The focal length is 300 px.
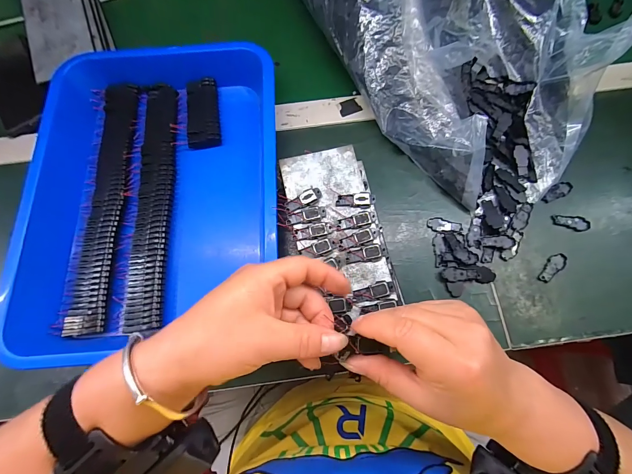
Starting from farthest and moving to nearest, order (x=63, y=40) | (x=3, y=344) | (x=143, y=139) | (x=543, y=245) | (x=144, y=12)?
(x=144, y=12)
(x=63, y=40)
(x=143, y=139)
(x=543, y=245)
(x=3, y=344)

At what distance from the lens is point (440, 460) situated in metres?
0.230

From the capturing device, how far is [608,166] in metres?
0.358

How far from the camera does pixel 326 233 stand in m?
0.290

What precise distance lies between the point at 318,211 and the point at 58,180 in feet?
0.993

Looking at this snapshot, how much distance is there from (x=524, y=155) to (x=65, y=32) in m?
0.623

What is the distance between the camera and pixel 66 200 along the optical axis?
358 millimetres

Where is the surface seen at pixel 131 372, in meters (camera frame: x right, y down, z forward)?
(-0.104, 0.077, 0.172)

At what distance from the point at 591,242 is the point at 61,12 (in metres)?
0.751

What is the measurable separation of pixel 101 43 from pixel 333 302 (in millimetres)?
476

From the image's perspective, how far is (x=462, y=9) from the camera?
1.129 feet

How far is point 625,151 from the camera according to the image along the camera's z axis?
365 mm

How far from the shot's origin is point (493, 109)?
37.9cm

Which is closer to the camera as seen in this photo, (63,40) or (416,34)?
(416,34)

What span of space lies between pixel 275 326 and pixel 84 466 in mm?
134

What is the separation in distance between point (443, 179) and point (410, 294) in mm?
140

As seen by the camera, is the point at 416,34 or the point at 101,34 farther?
the point at 101,34

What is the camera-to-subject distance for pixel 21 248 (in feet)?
1.020

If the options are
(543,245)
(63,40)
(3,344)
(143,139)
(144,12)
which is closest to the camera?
(3,344)

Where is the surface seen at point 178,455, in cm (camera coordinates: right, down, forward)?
(-9.0, 14.4, 19.6)

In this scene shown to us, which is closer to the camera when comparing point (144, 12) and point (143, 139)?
point (143, 139)

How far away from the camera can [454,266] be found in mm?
319

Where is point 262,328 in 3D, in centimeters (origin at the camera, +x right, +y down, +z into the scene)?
(-3.2, 5.5, 17.9)
